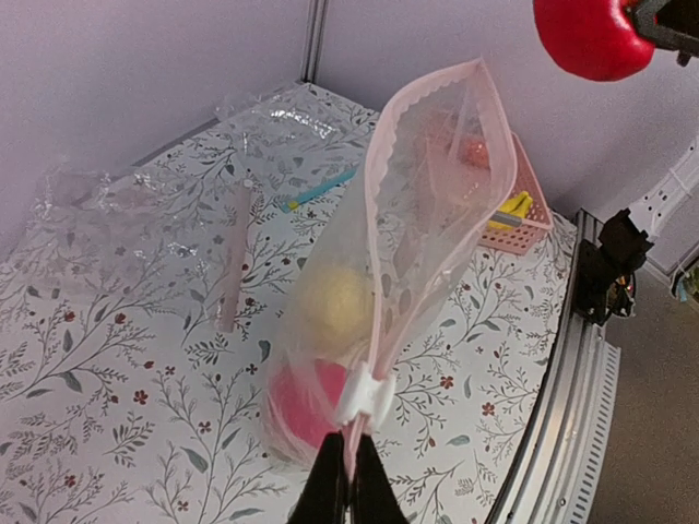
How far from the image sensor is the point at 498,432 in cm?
38.2

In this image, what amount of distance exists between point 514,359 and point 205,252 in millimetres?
436

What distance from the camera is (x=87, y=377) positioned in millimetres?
336

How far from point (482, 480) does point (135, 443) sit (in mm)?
371

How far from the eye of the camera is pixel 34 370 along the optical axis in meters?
0.320

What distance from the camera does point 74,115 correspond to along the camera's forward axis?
421 millimetres

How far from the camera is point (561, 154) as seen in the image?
674mm

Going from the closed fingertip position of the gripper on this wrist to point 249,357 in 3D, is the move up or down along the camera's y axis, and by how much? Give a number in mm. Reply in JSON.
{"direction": "down", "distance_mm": 60}

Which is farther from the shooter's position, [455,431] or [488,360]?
[488,360]

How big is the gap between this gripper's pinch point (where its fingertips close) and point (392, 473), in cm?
30.3

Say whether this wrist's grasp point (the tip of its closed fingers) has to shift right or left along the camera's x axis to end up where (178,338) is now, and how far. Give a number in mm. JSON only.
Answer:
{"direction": "left", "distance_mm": 193}

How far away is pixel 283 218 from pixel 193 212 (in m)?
0.135

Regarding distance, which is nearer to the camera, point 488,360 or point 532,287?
point 488,360

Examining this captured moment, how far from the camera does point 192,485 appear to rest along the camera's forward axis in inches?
11.66

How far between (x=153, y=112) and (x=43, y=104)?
211 mm

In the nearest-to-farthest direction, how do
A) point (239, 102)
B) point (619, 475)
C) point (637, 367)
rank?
point (619, 475) < point (637, 367) < point (239, 102)

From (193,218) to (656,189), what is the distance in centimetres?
68.9

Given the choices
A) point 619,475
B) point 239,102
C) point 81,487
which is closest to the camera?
point 81,487

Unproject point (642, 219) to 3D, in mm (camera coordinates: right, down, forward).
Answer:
(446, -56, 436)

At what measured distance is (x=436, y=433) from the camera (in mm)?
373

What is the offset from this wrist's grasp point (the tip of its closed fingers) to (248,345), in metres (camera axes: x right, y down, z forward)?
(-0.111, 0.048, 0.311)

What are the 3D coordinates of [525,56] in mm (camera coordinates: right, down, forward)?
(350, -391, 596)

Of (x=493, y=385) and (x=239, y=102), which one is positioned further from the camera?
(x=239, y=102)

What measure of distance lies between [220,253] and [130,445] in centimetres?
26.8

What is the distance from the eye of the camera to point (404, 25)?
0.688 metres

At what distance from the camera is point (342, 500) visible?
7.0 cm

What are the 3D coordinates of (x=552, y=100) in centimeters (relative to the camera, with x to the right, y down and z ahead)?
(41.1, -31.2, 62.2)
